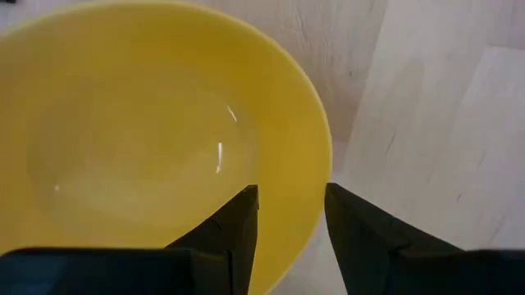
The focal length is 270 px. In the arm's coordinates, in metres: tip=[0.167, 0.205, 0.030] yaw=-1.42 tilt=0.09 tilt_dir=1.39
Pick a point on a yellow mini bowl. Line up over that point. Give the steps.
Yellow mini bowl: pixel (162, 113)
Where the gripper would land: (290, 179)
Offset right in the picture ≈ -0.065 m
Offset up in the picture ≈ 0.027 m
Picture right, in the arm's axes = (cos(yaw), sin(yaw)) = (cos(-1.42), sin(-1.42)) = (0.150, -0.989)
Picture up, in the arm's axes = (-sin(yaw), cos(yaw)) = (0.989, 0.150)
Move = offset right × picture right + offset up × picture up = -0.065 × (0.150, -0.989) + 0.027 × (0.989, 0.150) = (0.017, 0.068) m
Goal = tip + move = (0.167, 0.205) + (0.017, 0.068) = (0.184, 0.273) m
Length of the move = √(0.017² + 0.068²) = 0.070 m
Lined up before moving (within 0.02 m)? 0.070 ≥ 0.02, so no
